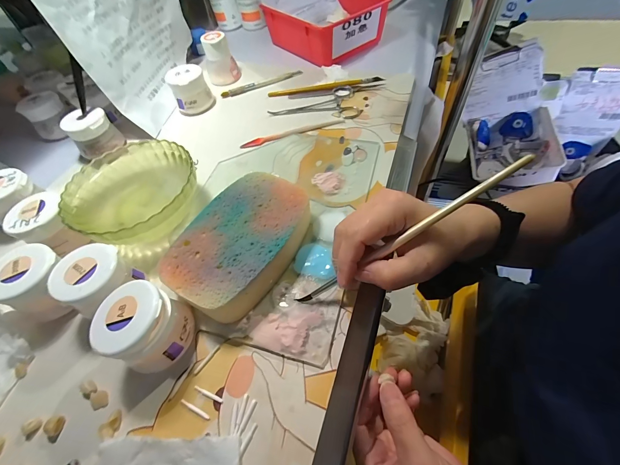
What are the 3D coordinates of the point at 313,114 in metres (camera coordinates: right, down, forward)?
(0.004, -0.164, 0.401)

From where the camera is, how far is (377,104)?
404mm

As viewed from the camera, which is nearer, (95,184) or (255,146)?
(95,184)

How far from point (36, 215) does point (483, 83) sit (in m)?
0.775

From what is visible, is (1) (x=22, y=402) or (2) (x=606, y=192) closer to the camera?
(1) (x=22, y=402)

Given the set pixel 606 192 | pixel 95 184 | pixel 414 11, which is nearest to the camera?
pixel 606 192

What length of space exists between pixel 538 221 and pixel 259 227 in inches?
10.51

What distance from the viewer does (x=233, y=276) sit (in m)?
0.220

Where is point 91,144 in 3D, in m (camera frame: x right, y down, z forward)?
(-0.276, -0.112, 0.366)

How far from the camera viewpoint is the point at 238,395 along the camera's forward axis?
0.677ft

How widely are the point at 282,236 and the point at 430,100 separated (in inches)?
15.61

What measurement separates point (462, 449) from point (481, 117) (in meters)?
0.668

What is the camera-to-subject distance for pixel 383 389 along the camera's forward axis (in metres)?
0.222

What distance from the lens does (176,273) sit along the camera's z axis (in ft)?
0.746

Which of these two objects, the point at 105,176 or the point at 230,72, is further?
the point at 230,72

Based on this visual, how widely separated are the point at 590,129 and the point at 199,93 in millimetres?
853

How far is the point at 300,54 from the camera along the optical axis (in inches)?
19.55

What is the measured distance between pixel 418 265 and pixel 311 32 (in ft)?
1.328

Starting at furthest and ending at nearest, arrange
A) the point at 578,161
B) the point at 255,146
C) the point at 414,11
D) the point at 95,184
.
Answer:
the point at 578,161 → the point at 414,11 → the point at 255,146 → the point at 95,184

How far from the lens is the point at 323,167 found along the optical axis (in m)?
0.333

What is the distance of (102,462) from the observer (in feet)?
0.606

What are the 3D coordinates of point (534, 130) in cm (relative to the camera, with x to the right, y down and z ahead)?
(49.8, -22.8, 64.3)

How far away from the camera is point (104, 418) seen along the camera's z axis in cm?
20.5
